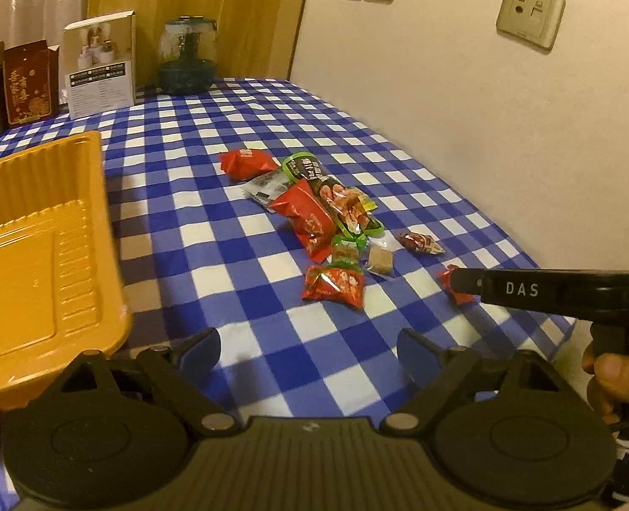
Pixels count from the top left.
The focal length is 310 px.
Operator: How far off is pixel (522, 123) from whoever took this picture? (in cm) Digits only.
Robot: 30.5
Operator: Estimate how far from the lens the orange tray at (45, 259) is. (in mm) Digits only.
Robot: 198
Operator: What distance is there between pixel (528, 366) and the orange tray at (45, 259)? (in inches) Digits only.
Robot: 12.8
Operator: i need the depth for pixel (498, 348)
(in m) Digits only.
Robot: 0.221
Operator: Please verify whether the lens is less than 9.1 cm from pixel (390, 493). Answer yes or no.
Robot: yes
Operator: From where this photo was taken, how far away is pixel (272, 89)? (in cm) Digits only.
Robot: 64.3
